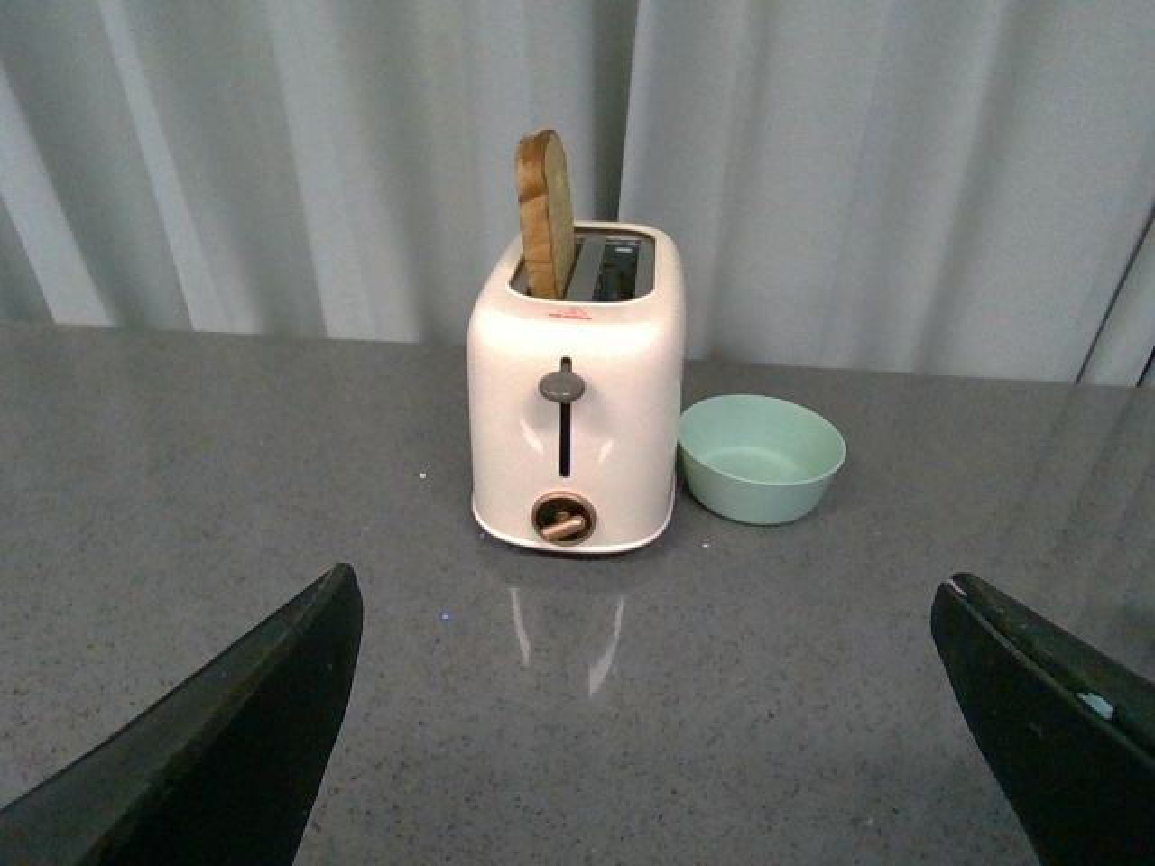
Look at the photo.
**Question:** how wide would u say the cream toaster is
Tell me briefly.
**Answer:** About 4.8 inches across.

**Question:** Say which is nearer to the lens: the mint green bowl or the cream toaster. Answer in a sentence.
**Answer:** I'd say the cream toaster.

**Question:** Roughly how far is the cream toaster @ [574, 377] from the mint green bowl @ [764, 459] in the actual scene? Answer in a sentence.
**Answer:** They're about 9.9 inches apart.

